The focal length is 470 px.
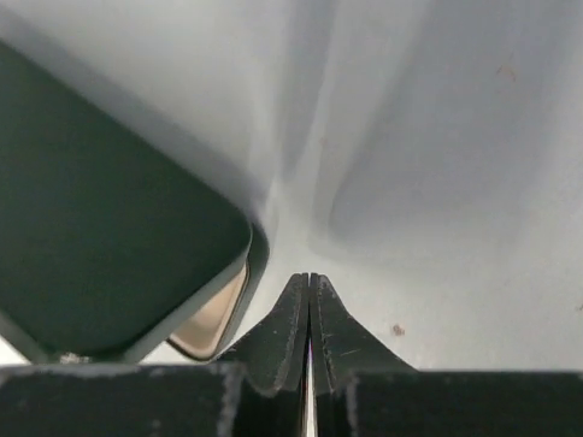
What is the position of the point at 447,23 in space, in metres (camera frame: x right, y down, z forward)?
(0.040, -0.050, 0.119)

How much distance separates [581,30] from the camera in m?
0.106

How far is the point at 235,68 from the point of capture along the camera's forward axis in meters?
0.155

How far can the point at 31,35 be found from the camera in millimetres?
198

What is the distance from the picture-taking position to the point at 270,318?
10.7 cm

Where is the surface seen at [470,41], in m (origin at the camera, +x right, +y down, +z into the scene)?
(0.045, -0.045, 0.118)

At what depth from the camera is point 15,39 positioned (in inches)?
8.04

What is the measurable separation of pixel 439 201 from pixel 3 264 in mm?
118

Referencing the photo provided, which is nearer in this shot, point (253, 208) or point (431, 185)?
point (431, 185)

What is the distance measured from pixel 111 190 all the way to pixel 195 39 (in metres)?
0.058

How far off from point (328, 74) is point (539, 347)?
0.339 feet

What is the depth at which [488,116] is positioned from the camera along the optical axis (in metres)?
0.122

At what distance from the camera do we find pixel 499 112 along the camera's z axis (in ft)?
0.394

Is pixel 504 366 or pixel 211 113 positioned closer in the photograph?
pixel 504 366

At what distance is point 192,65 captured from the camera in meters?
0.164

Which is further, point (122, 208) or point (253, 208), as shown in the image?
point (253, 208)

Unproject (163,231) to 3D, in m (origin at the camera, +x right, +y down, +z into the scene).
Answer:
(-0.038, 0.004, 0.141)

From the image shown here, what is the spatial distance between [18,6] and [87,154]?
0.088 m

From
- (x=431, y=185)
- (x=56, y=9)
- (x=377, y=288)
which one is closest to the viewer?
(x=431, y=185)

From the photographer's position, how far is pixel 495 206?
129mm

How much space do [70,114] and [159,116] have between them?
1.18 inches

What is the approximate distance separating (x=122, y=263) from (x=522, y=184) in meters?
0.110

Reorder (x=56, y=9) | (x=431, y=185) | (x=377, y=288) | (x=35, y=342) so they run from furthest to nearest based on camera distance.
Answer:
1. (x=56, y=9)
2. (x=377, y=288)
3. (x=431, y=185)
4. (x=35, y=342)
